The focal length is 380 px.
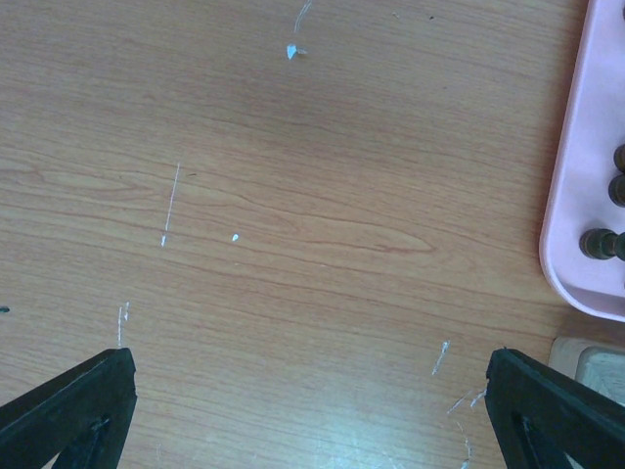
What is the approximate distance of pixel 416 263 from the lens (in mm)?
206

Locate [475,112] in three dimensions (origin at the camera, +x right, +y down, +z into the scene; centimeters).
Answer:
(8.8, -6.6, 20.6)

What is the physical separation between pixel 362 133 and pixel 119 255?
14.8 centimetres

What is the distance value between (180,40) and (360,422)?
23.1 centimetres

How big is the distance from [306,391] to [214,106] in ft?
0.534

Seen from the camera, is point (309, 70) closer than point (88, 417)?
No

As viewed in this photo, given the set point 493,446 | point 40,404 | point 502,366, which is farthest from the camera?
point 493,446

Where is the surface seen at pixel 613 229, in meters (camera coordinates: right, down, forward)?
(0.159, -0.003, 0.202)

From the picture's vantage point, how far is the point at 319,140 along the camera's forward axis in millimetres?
207

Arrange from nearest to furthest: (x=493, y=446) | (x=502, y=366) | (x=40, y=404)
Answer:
(x=40, y=404)
(x=502, y=366)
(x=493, y=446)

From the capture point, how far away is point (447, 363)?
0.206m

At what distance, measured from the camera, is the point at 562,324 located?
205 mm

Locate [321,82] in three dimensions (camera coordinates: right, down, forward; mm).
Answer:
(5, -82, 208)

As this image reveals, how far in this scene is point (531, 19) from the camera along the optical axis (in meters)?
0.206

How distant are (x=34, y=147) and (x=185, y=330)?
13.2cm

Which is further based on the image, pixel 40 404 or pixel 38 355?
pixel 38 355

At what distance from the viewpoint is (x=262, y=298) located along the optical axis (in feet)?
0.680

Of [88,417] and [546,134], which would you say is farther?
[546,134]

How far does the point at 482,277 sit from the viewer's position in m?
0.206

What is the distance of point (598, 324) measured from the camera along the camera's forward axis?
205 millimetres

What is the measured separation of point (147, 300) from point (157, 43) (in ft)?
0.464

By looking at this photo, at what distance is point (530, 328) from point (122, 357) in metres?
0.201

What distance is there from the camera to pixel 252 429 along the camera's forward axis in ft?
0.679
